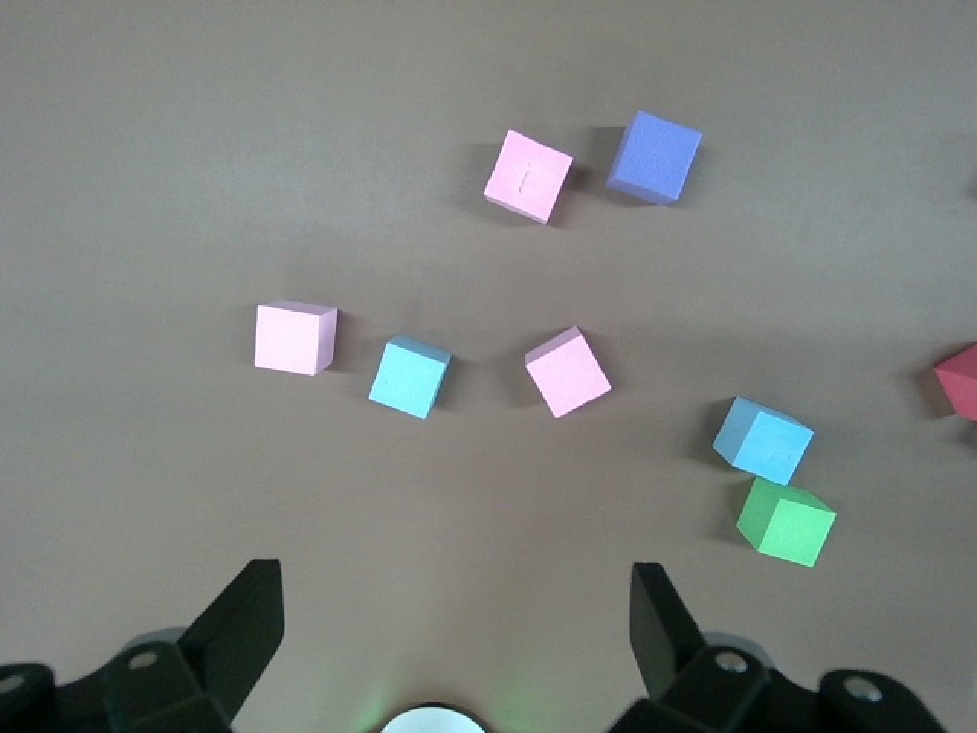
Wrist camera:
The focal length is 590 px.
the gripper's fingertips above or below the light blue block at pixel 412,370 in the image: below
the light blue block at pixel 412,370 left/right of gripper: left
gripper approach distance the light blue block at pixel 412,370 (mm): 410
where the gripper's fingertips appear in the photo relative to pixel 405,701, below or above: above
